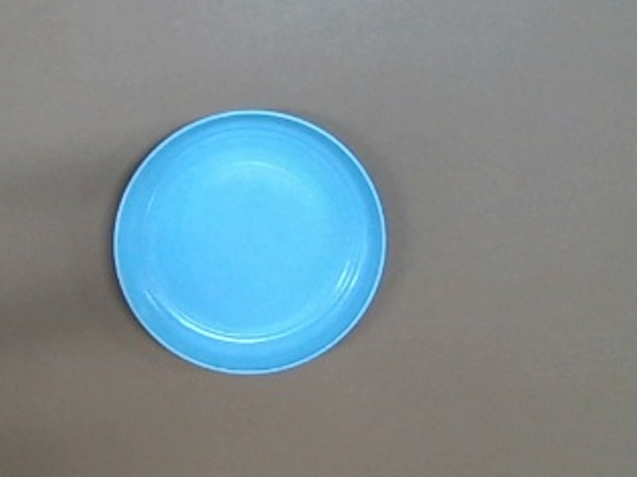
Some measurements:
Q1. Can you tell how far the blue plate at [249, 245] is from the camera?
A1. It's roughly 58.9 cm from the lens.

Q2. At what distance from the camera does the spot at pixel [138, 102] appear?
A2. Roughly 55.4 cm from the viewpoint.

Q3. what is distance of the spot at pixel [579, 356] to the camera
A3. Somewhere near 65.3 cm.

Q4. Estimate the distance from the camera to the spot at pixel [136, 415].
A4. Around 61.0 cm.

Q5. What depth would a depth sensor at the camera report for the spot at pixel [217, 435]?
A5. Approximately 62.5 cm.

